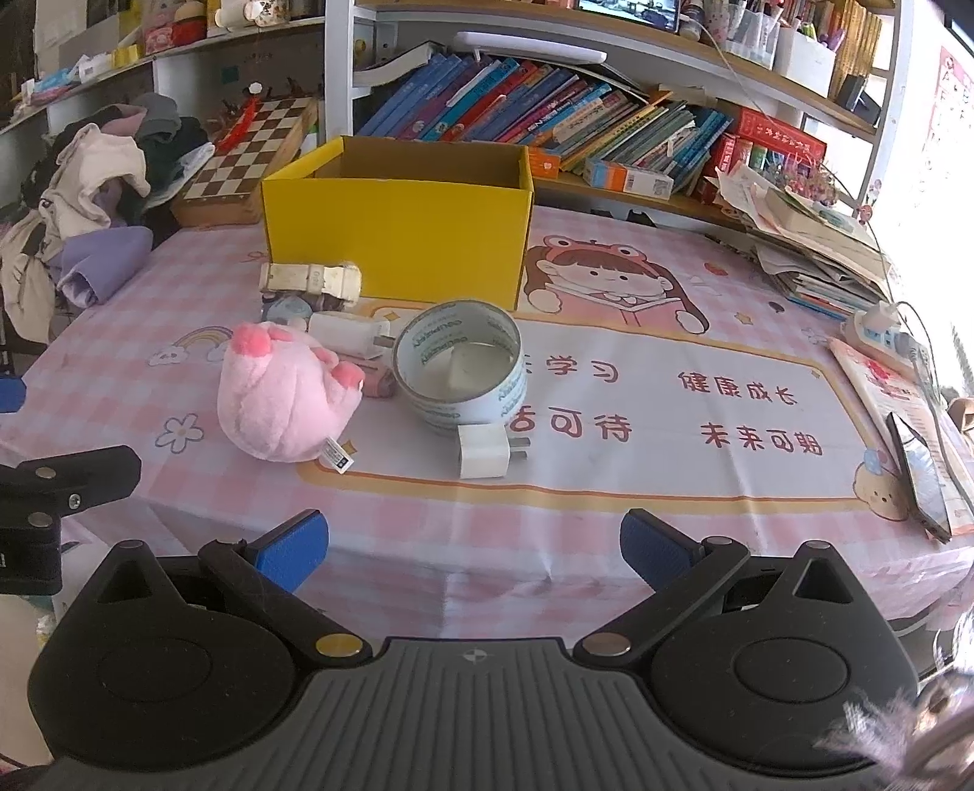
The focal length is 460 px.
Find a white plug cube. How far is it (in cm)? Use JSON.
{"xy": [483, 452], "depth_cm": 25.8}
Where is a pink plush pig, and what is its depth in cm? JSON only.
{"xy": [282, 396], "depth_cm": 22.5}
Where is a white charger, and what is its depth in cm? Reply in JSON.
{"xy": [350, 331], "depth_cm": 31.9}
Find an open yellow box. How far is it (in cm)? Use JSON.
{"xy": [396, 243], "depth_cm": 37.0}
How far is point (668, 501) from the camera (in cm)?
26.9
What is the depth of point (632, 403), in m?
0.335
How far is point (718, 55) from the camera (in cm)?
45.4
